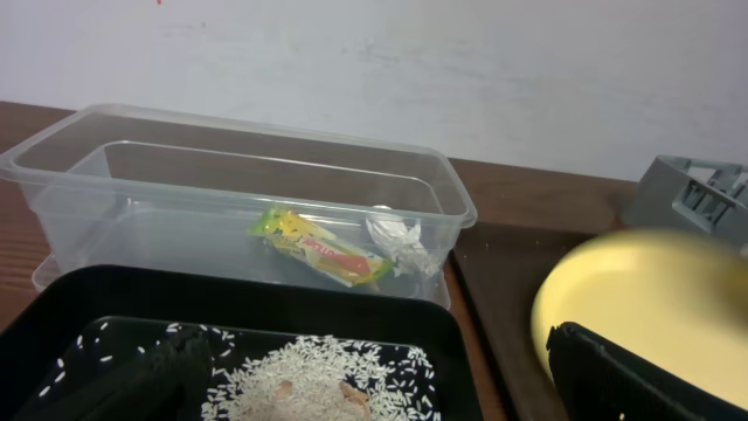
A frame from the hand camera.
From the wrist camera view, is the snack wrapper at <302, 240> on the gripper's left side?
Yes
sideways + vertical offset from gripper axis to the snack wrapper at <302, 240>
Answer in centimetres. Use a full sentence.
The in-plane displacement from the gripper axis to the snack wrapper at <302, 240> amounts to 5.3 cm to the left and 6.5 cm down.
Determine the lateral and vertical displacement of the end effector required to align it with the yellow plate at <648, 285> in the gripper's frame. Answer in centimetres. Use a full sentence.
Aligning the claw with the yellow plate at <648, 285> in the gripper's frame takes 24.6 cm to the right and 13.9 cm down.
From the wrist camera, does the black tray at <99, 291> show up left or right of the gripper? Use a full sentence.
With the gripper as reference, the black tray at <99, 291> sits to the left.
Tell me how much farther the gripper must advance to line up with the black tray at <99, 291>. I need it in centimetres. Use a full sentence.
The forward distance from the fingertips along the gripper's axis to the black tray at <99, 291> is 13.5 cm.
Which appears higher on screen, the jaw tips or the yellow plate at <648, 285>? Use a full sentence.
In the photo, the yellow plate at <648, 285> appears higher than the jaw tips.
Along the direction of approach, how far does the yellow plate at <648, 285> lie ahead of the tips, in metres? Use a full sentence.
The approach-axis offset between the TCP and the yellow plate at <648, 285> is 0.206 m.
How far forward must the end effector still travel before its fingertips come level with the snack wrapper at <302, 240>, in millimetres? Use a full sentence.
The forward offset of the snack wrapper at <302, 240> from the gripper's fingertips along the gripper's axis is 163 mm.
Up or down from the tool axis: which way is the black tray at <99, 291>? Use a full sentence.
In the tool frame, the vertical direction toward the black tray at <99, 291> is down.
